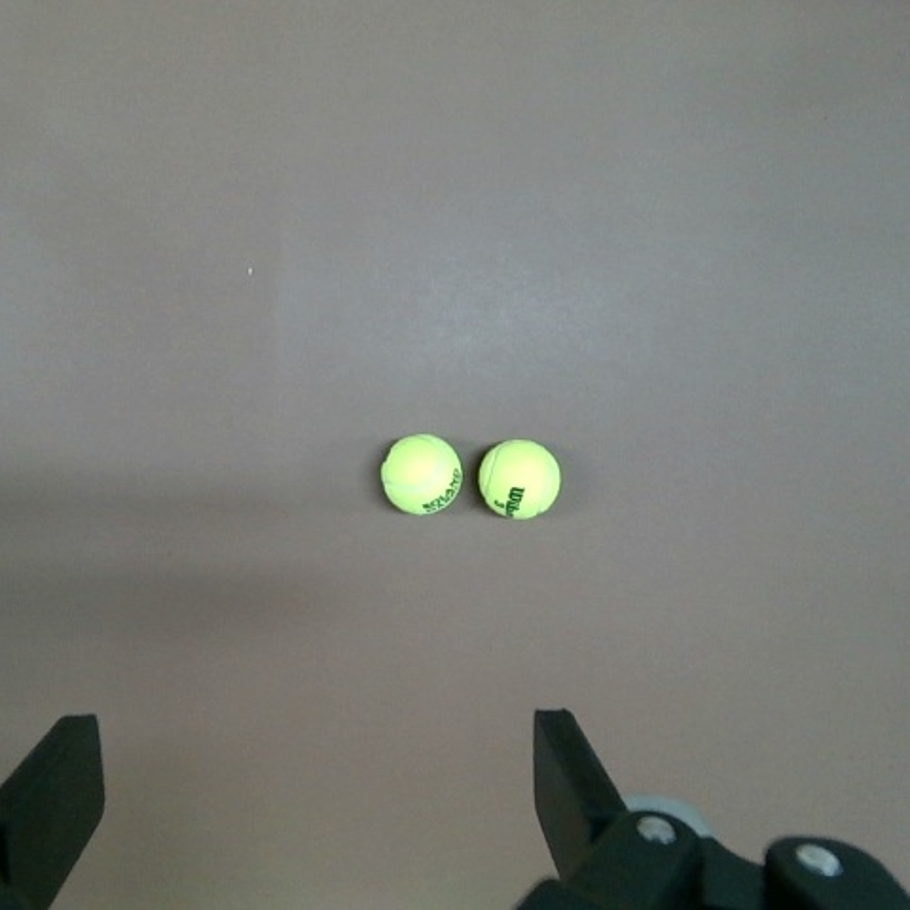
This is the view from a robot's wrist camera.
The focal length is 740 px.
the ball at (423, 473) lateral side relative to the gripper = right
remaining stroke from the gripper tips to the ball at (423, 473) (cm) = 42.9
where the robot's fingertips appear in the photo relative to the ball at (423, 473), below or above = below
